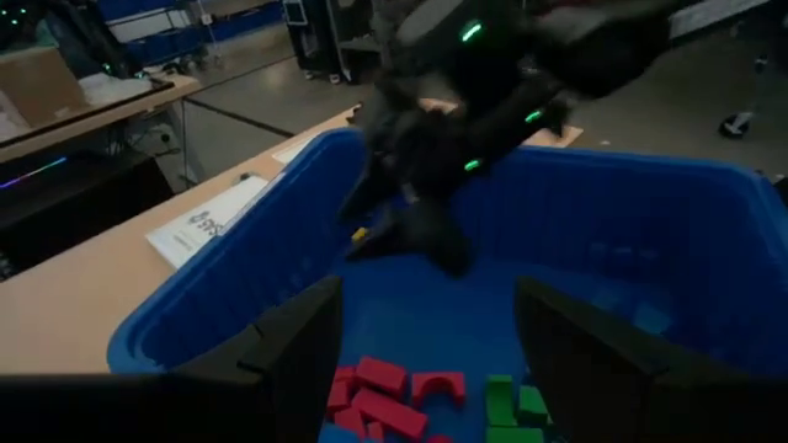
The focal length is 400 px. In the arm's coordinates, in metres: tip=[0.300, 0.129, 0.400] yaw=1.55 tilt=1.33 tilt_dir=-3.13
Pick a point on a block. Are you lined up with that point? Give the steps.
Block: at (431, 383)
Where the gripper would land if lowered straight down: below the image
Gap right in the image ≈ -0.005 m
Gap up in the image ≈ 0.216 m
Image right, in the arm's axes = (cos(yaw), sin(yaw)) = (cos(1.55), sin(1.55)) = (0.021, 1.000)
Image up, in the arm's axes = (-sin(yaw), cos(yaw)) = (-1.000, 0.021)
Move = gap right × image right + gap up × image up = -0.005 × (0.021, 1.000) + 0.216 × (-1.000, 0.021) = (-0.216, 0.000) m
Goal = tip + move = (0.300, 0.129) + (-0.216, 0.000) = (0.084, 0.129) m
Distance to move = √((-0.216)² + 0.000²) = 0.216 m
Lined up (within 0.02 m)? 0.216 ≥ 0.02, so no
